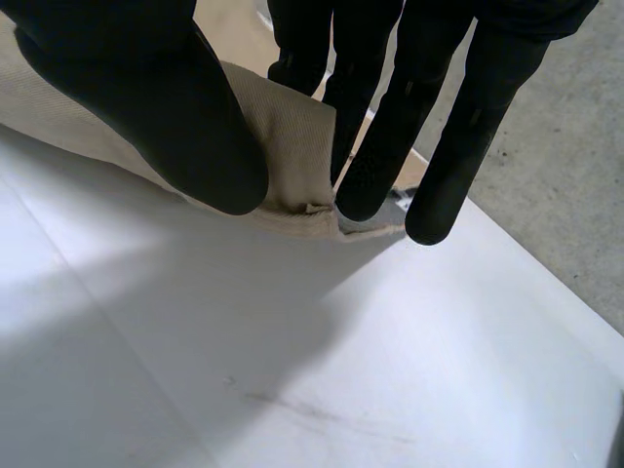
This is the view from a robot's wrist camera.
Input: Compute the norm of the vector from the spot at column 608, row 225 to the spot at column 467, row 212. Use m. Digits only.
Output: 0.183
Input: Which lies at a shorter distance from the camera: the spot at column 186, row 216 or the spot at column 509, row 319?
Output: spot at column 186, row 216
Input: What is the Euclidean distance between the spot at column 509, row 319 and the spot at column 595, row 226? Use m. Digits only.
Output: 0.294
